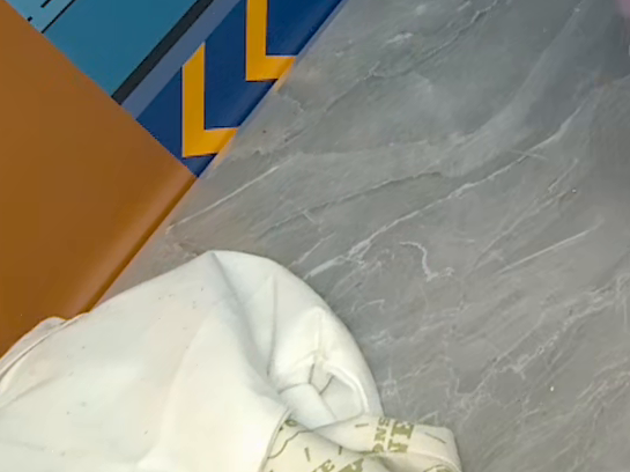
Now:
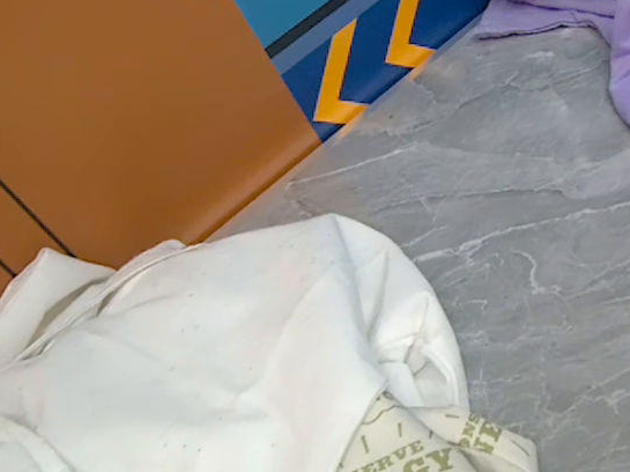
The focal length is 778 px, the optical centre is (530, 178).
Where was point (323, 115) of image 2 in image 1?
[191, 149]
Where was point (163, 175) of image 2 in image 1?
[31, 252]
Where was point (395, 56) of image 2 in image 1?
[255, 71]
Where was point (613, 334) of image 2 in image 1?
[509, 303]
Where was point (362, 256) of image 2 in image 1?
[249, 286]
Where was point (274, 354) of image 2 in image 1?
[167, 412]
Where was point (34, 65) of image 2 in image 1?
out of view
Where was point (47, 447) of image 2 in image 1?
out of view
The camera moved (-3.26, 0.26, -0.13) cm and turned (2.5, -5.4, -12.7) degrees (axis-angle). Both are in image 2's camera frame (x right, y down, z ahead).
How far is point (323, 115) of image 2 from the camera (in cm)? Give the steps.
Same point in image 1: (191, 149)
Lens distortion: small
Without the rotation = (191, 149) rotated by (-2.5, 5.4, 12.7) degrees = (285, 120)
Disparity in x = 285 - 323 = -38 px
Pixels from centre = 285 - 530 = -245 px
Depth = (focal length * move right - pixels from centre * move ahead) / disparity = (778 * (-3.26) - (-245) * (-0.13)) / (-38) = (-2536.28 - 31.85) / (-38) = -2568.13 / (-38) = 67.6 cm
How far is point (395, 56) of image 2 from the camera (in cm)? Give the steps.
Same point in image 1: (255, 71)
Lens distortion: small, but non-square pixels can throw off triangulation
Estimated depth: about 71.9 cm
